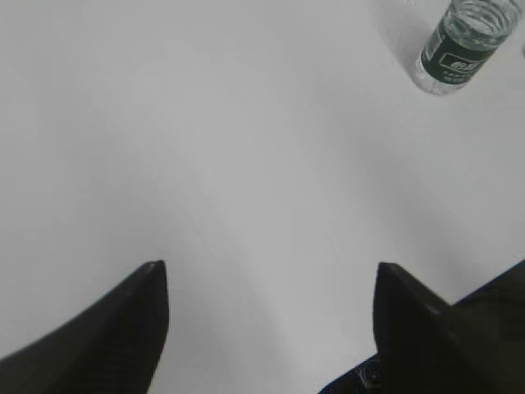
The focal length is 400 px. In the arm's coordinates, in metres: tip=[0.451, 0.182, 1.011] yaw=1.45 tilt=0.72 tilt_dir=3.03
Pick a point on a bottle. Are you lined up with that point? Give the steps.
Bottle: at (459, 45)
Where the gripper would land if lowered vertically: (265, 318)
Error right in the image ~ 0.173 m
Error up in the image ~ 0.236 m
Image right, in the arm's axes = (cos(yaw), sin(yaw)) = (cos(1.45), sin(1.45)) = (0.121, 0.993)
Image up, in the arm's axes = (-sin(yaw), cos(yaw)) = (-0.993, 0.121)
Move = error right * image right + error up * image up = 0.173 * (0.121, 0.993) + 0.236 * (-0.993, 0.121) = (-0.213, 0.200) m
Goal = tip + move = (0.451, 0.182) + (-0.213, 0.200) = (0.238, 0.382) m
Length of the move = sqrt((-0.213)**2 + 0.200**2) = 0.292 m
Lined up (within 0.02 m)? 0.292 >= 0.02, so no
